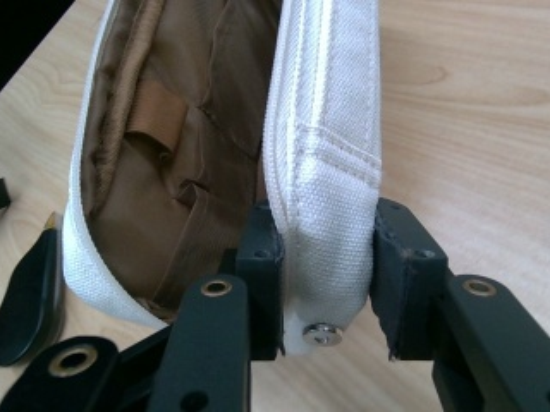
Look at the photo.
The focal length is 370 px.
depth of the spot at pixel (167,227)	14.7 cm.
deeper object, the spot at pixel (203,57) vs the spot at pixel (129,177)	The spot at pixel (203,57).
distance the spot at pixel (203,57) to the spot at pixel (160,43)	2.3 cm.
